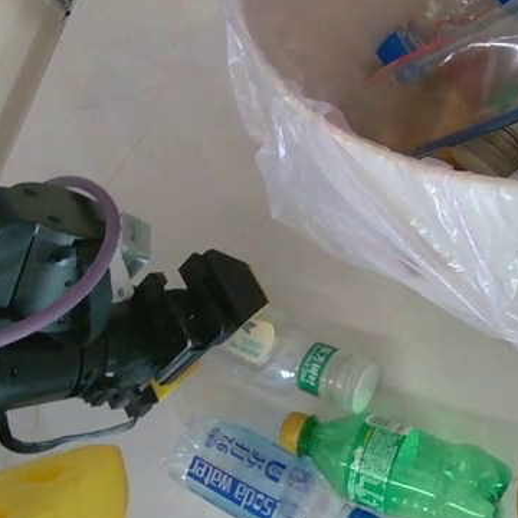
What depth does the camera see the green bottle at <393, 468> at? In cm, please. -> The camera is 36.2 centimeters from the green bottle at <393, 468>.
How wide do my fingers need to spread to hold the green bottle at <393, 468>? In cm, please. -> My estimate is 5.6 centimeters.
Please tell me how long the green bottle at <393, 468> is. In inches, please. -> Roughly 6.0 inches.
